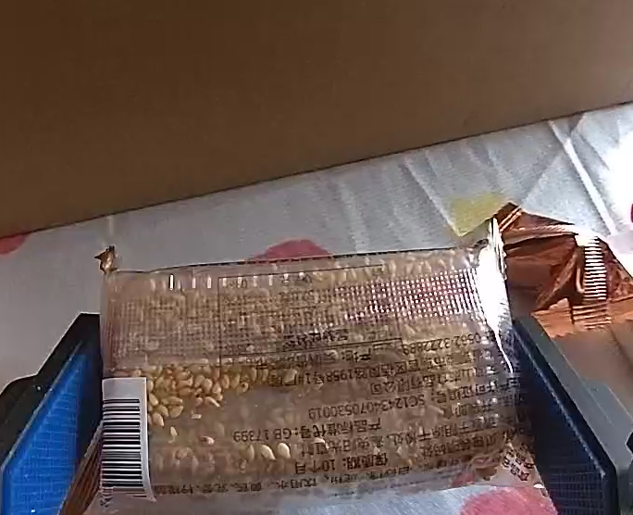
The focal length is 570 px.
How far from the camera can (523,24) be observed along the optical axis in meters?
0.15

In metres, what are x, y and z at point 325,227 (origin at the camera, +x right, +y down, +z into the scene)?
(0.003, -0.009, 0.173)

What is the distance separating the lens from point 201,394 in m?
0.09

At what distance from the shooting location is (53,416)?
8.3 cm

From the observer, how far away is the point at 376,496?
3.76 inches

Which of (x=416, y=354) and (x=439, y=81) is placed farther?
(x=439, y=81)

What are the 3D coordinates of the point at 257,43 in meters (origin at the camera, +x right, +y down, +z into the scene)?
(-0.014, -0.051, 0.129)

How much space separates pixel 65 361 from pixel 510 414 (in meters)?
0.08

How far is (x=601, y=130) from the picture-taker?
209mm

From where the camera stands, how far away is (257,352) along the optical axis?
0.322ft

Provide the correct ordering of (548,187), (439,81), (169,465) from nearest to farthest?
1. (169,465)
2. (439,81)
3. (548,187)

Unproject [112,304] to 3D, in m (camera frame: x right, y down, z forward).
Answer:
(-0.038, 0.009, 0.101)

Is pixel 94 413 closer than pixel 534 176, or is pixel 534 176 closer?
pixel 94 413

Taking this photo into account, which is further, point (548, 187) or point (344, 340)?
point (548, 187)

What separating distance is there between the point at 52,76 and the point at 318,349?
0.09 metres

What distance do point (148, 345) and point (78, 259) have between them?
0.07 meters

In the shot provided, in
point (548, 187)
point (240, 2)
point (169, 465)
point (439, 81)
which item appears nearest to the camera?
point (169, 465)

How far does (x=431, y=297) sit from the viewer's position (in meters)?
0.10

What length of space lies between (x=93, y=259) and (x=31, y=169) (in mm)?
34

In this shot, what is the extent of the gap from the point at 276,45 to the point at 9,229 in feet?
0.32

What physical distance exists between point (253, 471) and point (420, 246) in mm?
100

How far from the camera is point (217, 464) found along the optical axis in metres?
0.09

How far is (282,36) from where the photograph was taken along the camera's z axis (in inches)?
5.10
